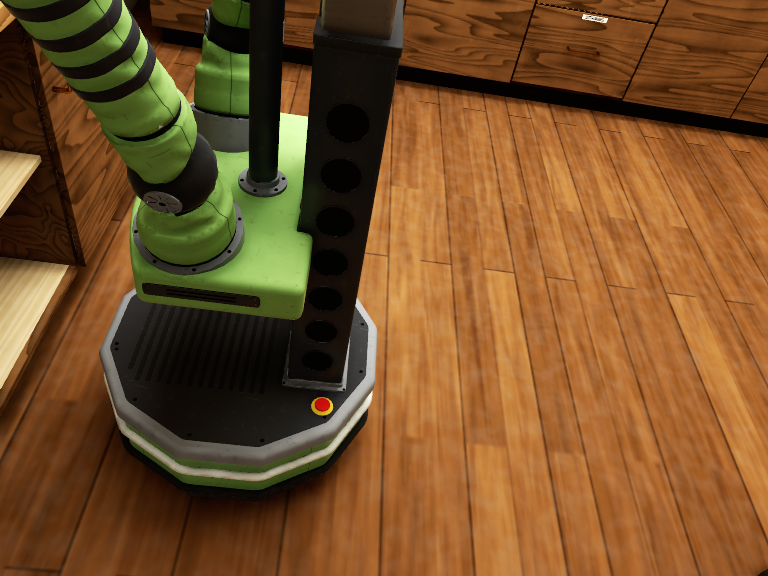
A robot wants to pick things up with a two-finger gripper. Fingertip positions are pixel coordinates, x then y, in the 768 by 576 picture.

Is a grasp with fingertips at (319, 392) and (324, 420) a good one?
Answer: No

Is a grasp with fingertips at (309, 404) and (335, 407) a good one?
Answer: Yes

